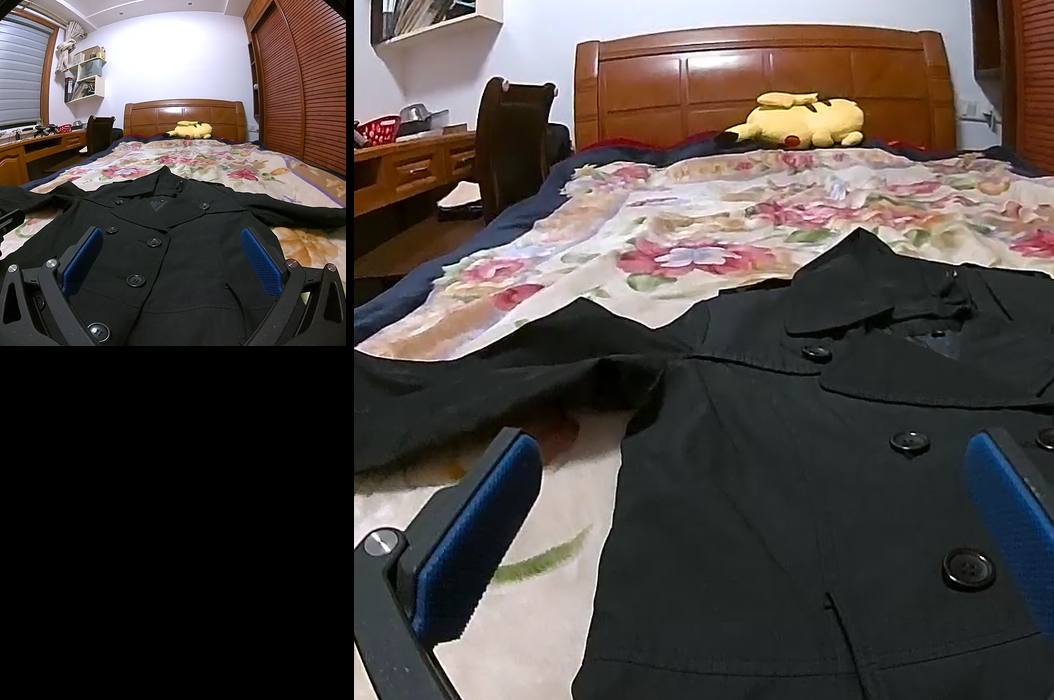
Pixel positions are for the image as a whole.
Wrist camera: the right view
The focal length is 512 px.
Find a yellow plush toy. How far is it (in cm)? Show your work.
Location: (807, 120)
Endpoints: (744, 119), (864, 122)
Span in the image = √((864 - 744)² + (122 - 119)²) = 120 px
Real span ≈ 36.2 cm
Depth = focal length × real span / span in the image = 512 × 36.2 / 120 = 154.5 cm
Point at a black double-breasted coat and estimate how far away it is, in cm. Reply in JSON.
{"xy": [847, 448], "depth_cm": 25.7}
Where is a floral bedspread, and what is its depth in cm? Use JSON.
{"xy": [765, 227], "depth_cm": 77.7}
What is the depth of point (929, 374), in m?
0.32
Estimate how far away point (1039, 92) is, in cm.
123.9
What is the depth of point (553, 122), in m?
1.62
